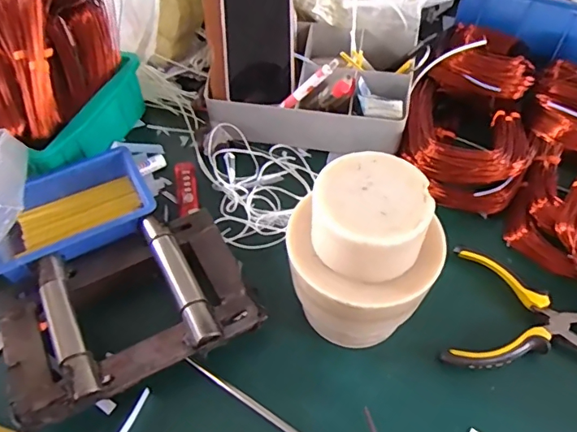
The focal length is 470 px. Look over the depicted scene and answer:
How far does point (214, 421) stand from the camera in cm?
36.6

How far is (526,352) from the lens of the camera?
387mm

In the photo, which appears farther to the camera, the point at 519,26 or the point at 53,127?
the point at 519,26

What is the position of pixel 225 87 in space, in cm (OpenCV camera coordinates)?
(-7.0, -14.3, 53.3)

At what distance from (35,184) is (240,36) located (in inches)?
10.92

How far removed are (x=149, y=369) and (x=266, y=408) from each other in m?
0.097

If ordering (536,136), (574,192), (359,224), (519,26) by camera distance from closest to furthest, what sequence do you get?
(359,224), (574,192), (536,136), (519,26)

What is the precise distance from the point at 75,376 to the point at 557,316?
391mm

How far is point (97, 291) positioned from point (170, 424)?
139 millimetres

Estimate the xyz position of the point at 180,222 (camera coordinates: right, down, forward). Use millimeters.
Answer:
(-105, 7, 459)

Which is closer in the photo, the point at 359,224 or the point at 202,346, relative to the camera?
the point at 359,224

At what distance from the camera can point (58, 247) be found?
0.411m

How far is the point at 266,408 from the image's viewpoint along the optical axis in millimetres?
371

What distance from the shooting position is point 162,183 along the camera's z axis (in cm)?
53.1

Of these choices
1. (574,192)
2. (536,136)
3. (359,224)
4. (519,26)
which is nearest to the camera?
(359,224)

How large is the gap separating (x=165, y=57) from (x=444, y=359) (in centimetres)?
48.6

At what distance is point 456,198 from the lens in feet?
1.642

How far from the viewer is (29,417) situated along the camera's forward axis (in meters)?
0.343

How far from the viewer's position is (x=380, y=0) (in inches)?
20.30

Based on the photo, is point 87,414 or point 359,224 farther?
point 87,414

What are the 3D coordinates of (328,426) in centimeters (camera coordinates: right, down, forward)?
(3.1, 16.4, 36.4)

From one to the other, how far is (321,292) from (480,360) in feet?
0.517

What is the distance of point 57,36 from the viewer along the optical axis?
1.726ft
